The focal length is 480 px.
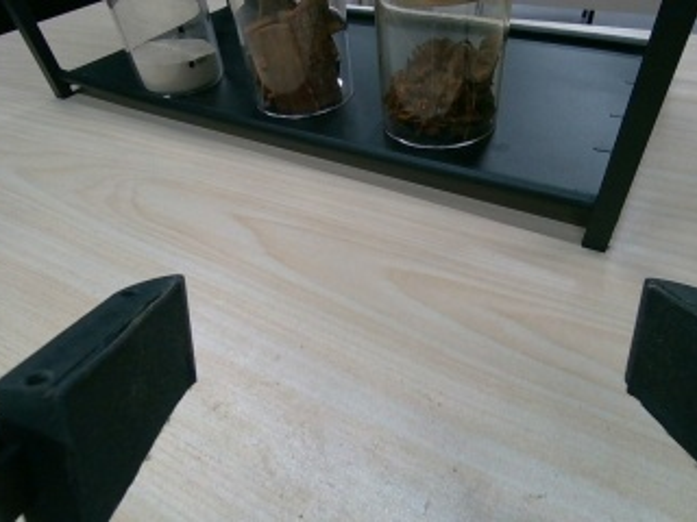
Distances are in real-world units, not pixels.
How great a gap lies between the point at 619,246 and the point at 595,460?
0.328 feet

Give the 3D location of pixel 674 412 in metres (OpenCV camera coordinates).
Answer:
(0.054, 0.025, 0.077)

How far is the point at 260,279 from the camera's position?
20.2 cm

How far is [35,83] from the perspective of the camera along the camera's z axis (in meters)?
0.394

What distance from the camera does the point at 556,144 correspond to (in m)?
0.239

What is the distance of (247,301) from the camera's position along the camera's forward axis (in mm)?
194

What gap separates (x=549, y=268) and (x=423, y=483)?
0.104m

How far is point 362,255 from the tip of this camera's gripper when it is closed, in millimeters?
97

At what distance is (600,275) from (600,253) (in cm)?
1.3

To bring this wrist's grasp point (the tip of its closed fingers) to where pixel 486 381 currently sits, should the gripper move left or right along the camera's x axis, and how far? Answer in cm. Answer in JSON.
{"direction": "right", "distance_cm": 3.4}

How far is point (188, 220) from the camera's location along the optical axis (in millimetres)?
237

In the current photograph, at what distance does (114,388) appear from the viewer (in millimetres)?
61

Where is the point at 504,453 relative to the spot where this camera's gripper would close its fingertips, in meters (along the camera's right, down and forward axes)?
(0.034, 0.051, 0.027)

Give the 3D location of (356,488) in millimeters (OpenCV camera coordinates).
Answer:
(2, 66, 136)

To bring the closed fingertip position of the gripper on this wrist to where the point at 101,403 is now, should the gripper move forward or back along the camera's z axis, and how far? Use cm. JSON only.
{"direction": "back", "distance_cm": 5.4}

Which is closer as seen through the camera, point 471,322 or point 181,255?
point 471,322

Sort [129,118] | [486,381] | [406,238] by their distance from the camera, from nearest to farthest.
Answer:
[486,381]
[406,238]
[129,118]

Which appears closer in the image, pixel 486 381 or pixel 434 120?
pixel 486 381

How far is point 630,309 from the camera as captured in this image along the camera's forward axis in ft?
0.568

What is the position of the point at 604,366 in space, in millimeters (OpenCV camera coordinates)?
(87, 36, 157)

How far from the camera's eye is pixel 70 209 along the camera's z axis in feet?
0.833

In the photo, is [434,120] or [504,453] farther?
[434,120]

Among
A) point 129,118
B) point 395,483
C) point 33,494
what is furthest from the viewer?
point 129,118

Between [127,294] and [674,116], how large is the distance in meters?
0.316

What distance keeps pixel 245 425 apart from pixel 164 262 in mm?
96

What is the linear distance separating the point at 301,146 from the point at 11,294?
0.515 ft

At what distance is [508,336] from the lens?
17.0cm
